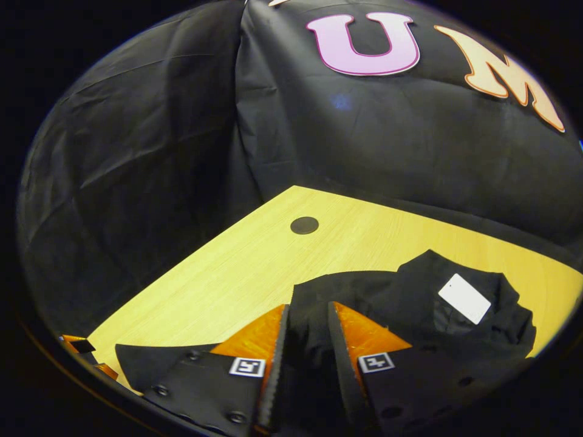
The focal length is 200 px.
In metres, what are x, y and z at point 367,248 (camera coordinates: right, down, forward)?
(0.115, 0.049, 0.283)

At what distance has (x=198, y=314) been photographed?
0.211m

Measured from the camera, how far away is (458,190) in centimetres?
33.8

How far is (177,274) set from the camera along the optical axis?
28.4 centimetres

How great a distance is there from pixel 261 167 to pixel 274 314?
0.614 m

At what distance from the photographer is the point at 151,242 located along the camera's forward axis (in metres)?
0.520

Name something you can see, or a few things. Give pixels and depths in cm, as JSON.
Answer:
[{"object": "yellow wooden table", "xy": [234, 273], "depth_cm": 27.3}, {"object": "white rectangular neck label", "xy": [464, 298], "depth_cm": 15.3}, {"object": "long-sleeved button-up garment", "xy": [404, 297], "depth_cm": 18.7}]

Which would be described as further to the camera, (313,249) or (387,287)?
(313,249)

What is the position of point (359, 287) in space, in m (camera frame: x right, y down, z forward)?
(0.081, 0.091, 0.214)

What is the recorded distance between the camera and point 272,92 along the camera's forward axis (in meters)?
0.501

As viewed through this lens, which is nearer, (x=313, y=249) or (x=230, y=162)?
(x=313, y=249)

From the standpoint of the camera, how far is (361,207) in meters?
0.391

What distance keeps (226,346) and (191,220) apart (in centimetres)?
63.4

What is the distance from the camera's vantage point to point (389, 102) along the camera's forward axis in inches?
13.57

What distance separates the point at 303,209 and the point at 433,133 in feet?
1.161

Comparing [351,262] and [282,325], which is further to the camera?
[351,262]

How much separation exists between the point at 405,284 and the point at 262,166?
0.595m

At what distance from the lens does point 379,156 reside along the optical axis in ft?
1.437
